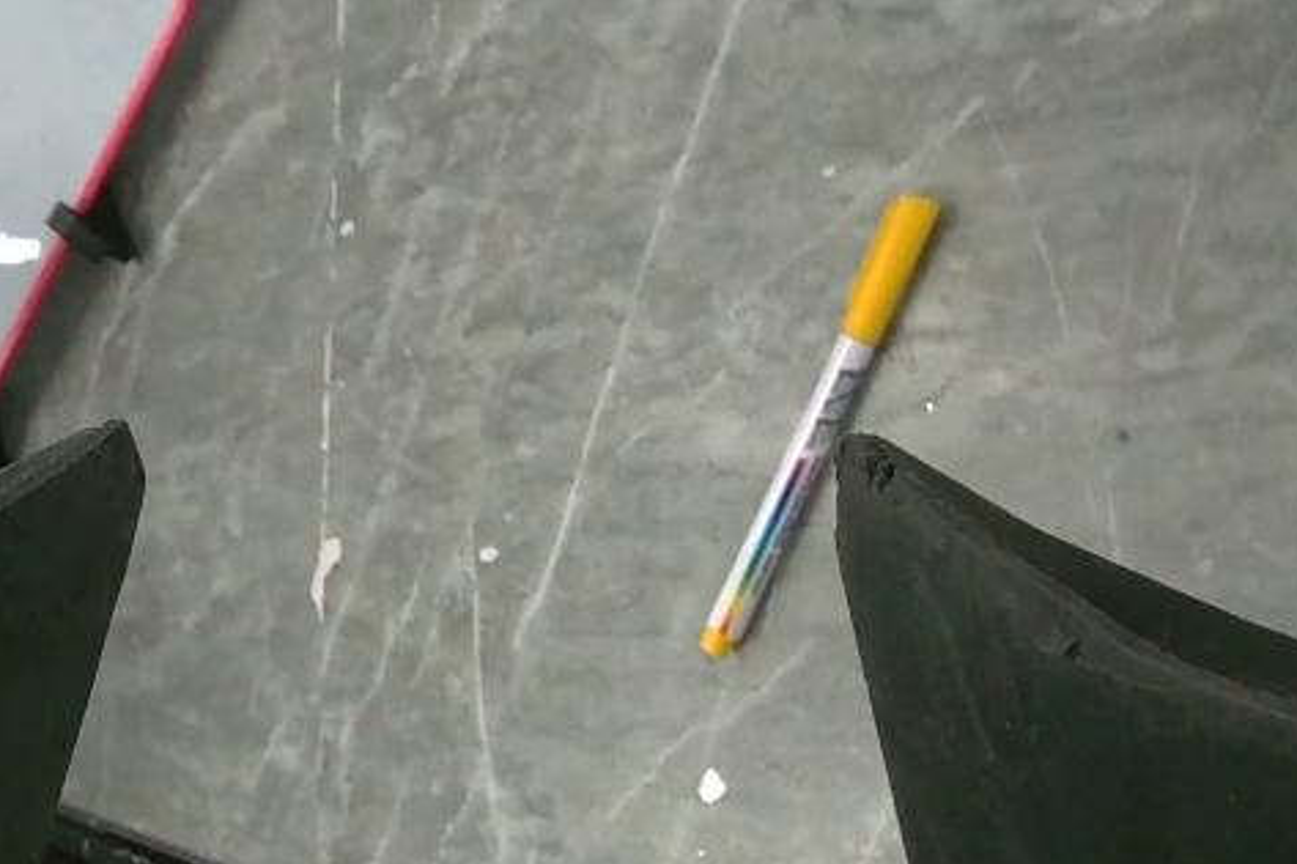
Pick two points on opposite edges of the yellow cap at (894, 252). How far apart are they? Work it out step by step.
True span ≈ 4.2 cm
Edge pixels: (857, 338), (920, 195)
Span in the image = √((920 − 857)² + (338 − 195)²) = 156 px
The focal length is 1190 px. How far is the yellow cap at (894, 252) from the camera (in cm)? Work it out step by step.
Distance from the camera = focal length × true span ÷ span in the image = 1190 × 4.2 ÷ 156 = 32.0 cm
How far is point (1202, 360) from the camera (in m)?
0.28
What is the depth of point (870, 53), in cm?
33.9
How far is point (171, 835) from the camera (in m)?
0.50
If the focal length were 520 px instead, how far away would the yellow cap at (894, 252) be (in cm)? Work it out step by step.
Distance from the camera = focal length × true span ÷ span in the image = 520 × 4.2 ÷ 156 = 14.0 cm
